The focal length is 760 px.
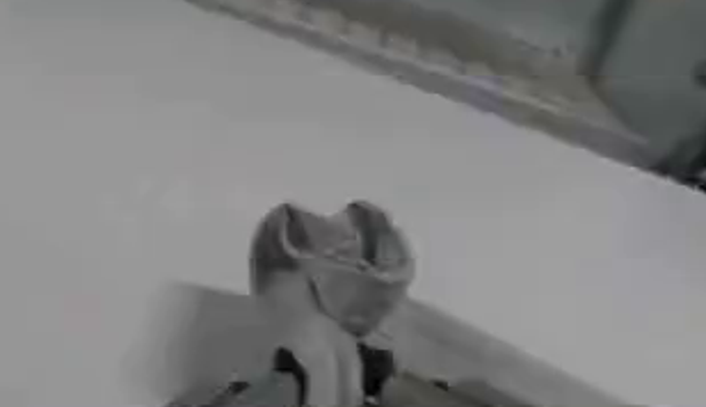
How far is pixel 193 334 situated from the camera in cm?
27.4

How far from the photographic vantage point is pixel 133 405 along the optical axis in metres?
0.234

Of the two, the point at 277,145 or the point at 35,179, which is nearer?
the point at 35,179

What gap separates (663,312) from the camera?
43.9 cm

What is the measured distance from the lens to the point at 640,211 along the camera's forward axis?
578 millimetres

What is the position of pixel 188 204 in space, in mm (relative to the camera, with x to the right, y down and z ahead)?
(-79, 0, 354)

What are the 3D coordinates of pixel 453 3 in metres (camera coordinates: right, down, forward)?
(0.175, -0.356, 1.349)

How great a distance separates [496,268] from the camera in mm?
413

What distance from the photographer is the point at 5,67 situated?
0.411 metres

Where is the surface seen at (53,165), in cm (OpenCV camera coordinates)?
(-14.0, -1.8, 33.9)

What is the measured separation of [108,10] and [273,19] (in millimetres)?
454

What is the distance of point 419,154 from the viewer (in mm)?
522

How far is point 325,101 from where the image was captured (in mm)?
552

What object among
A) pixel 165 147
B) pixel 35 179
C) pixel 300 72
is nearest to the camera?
pixel 35 179

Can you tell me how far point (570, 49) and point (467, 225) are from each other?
1.010 metres

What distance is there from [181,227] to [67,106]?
11.8 centimetres

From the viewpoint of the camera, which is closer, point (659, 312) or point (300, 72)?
point (659, 312)

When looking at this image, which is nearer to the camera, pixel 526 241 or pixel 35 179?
pixel 35 179

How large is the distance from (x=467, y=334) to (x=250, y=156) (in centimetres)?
16.0

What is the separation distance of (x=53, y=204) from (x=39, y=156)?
1.63 inches

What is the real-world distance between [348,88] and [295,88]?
0.193 feet

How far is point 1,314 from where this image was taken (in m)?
0.246

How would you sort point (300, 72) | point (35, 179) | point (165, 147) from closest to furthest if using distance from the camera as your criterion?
point (35, 179)
point (165, 147)
point (300, 72)
